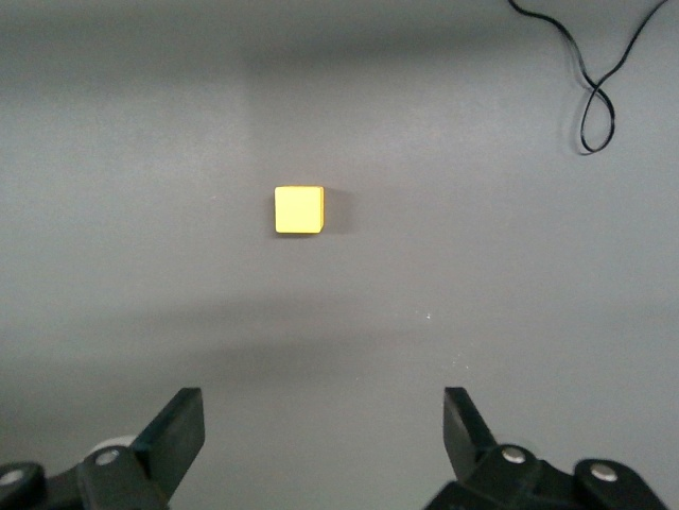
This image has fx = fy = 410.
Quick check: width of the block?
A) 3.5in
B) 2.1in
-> B
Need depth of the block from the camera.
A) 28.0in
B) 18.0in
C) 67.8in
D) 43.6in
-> B
